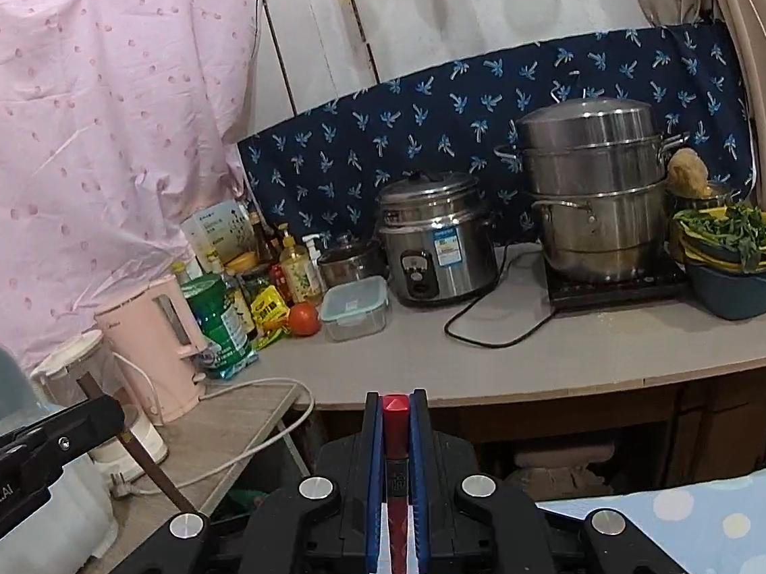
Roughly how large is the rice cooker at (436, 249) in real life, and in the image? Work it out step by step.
Real span ≈ 27.1 cm
Edge pixels: (428, 175), (443, 302)
Span in the image = √((443 - 428)² + (302 - 175)²) = 128 px
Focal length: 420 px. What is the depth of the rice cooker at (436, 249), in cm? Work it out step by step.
Distance from the camera = focal length × real span / span in the image = 420 × 27.1 / 128 = 88.9 cm
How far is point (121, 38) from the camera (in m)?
0.73
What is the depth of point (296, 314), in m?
0.94
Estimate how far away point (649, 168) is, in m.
0.61
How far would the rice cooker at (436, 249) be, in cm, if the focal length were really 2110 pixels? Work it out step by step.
Distance from the camera = focal length × real span / span in the image = 2110 × 27.1 / 128 = 446.7 cm
